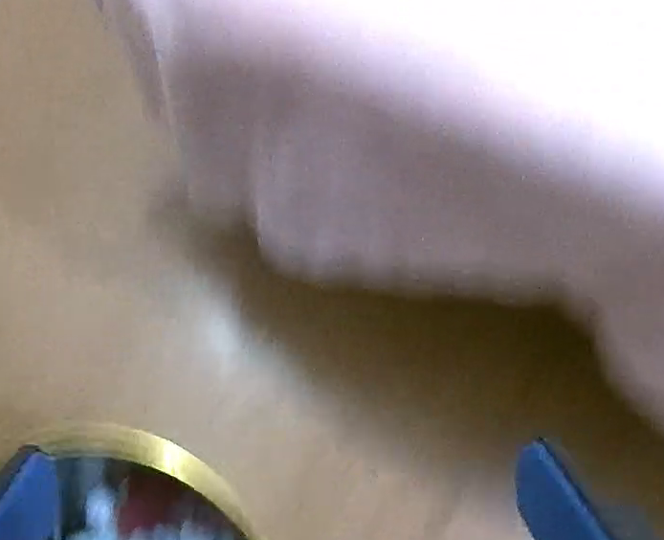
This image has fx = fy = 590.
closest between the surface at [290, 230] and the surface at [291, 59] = the surface at [291, 59]
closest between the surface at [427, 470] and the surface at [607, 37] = the surface at [607, 37]
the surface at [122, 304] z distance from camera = 0.649 m
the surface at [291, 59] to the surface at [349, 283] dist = 0.397 m
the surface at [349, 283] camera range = 0.670 m
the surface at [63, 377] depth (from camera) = 0.614 m
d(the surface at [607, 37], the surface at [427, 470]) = 0.475 m
